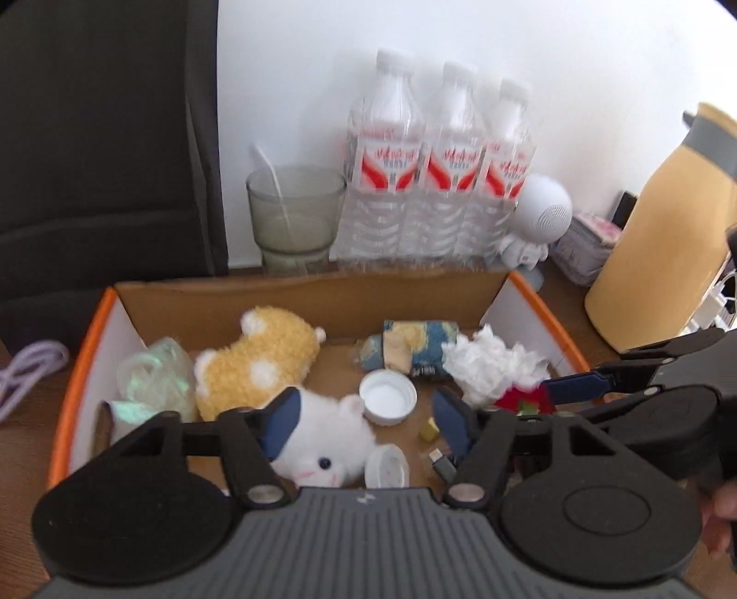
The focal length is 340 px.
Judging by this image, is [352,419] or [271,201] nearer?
[352,419]

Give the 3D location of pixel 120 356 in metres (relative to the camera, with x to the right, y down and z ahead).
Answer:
(-0.174, 0.033, 0.195)

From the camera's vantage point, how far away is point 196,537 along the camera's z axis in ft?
0.140

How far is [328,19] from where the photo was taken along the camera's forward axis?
0.209 meters

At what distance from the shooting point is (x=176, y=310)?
223mm

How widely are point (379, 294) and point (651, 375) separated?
19.6 centimetres

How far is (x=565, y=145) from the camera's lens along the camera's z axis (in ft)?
1.130

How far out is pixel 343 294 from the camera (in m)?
0.253

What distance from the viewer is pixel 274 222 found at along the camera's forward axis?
26.2cm

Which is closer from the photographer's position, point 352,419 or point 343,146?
point 352,419

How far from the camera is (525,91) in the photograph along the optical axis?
0.844 feet

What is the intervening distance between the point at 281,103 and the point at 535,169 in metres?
0.301

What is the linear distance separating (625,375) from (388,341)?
173 mm

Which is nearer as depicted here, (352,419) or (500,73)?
(352,419)

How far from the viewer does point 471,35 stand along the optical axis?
0.779ft

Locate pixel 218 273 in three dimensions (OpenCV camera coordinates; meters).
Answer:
(-0.117, -0.028, 0.252)

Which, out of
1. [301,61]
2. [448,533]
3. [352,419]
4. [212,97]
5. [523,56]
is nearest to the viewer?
[448,533]

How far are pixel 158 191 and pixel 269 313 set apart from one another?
0.364 feet

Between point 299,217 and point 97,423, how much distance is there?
0.210 m

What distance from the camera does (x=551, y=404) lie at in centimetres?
20.5

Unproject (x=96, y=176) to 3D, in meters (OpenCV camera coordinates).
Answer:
(-0.169, -0.083, 0.154)

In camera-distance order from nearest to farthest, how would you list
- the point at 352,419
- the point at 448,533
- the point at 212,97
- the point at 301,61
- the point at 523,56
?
the point at 448,533 → the point at 352,419 → the point at 212,97 → the point at 301,61 → the point at 523,56

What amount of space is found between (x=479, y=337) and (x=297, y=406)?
16.6 centimetres
